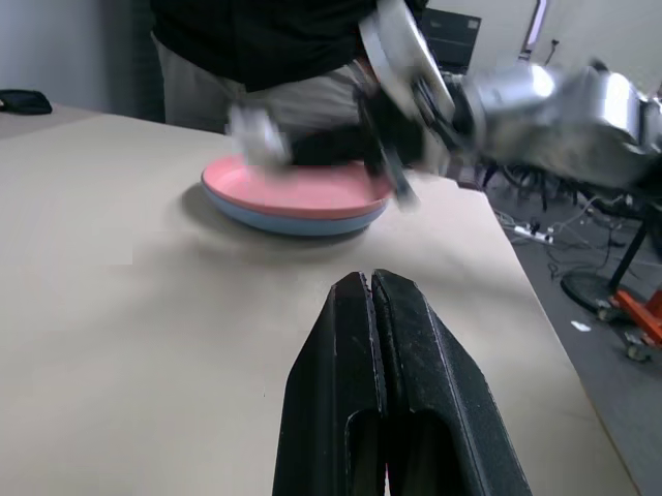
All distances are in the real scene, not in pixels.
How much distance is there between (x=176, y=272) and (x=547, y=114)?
281mm

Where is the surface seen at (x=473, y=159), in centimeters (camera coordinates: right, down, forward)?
(10.3, -6.5, 29.5)

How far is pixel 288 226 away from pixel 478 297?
164 mm

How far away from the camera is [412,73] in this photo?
22.6 centimetres

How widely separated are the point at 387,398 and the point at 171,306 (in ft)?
0.740

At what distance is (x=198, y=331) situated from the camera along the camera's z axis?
0.794ft

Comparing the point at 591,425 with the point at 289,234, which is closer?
the point at 591,425

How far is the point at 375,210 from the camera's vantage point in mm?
372

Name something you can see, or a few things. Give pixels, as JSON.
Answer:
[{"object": "plates", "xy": [294, 197]}]

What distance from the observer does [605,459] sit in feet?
0.693

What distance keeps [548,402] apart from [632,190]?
166 mm

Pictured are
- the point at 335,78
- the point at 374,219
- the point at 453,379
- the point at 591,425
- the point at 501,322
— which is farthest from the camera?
the point at 335,78

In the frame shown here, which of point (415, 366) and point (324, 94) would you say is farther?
point (324, 94)

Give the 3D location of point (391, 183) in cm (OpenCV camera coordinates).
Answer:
(4.1, -4.5, 28.0)

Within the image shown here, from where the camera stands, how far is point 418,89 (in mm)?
237

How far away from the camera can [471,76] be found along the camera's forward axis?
28.3 cm

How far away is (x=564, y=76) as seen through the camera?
11.29 inches

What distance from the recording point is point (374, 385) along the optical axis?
0.060m
